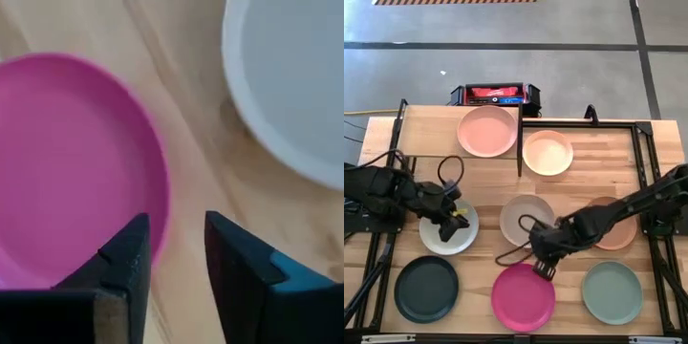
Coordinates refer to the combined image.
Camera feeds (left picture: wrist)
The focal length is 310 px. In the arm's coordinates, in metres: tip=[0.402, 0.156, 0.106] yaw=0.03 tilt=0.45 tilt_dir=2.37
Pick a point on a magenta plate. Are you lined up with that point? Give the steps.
Magenta plate: pixel (49, 172)
Going straight down, the gripper lands at: (217, 193)
Offset right in the picture ≈ -0.132 m
Offset up in the picture ≈ 0.014 m
Picture right, in the arm's axes = (cos(yaw), sin(yaw)) = (cos(0.03), sin(0.03)) = (1.000, 0.030)
Picture up, in the arm's axes = (-sin(yaw), cos(yaw)) = (-0.030, 1.000)
Move = offset right × picture right + offset up × picture up = -0.132 × (1.000, 0.030) + 0.014 × (-0.030, 1.000) = (-0.132, 0.010) m
New position = tip + move = (0.402, 0.156) + (-0.132, 0.010) = (0.270, 0.166) m
Distance to move = √((-0.132)² + 0.010²) = 0.132 m
Lined up (within 0.02 m)? 0.132 ≥ 0.02, so no
